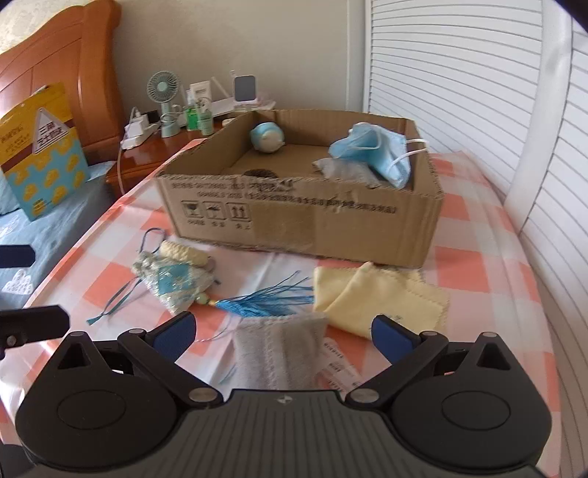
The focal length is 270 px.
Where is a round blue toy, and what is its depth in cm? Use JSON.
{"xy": [267, 137], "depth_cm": 36.6}
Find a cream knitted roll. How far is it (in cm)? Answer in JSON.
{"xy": [184, 254], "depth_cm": 22.4}
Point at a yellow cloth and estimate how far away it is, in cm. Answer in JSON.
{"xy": [379, 294], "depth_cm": 20.6}
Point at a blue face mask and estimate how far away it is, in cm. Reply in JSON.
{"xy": [375, 151], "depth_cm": 30.7}
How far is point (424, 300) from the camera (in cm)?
20.1
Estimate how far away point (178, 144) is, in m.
0.665
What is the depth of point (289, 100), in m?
0.903
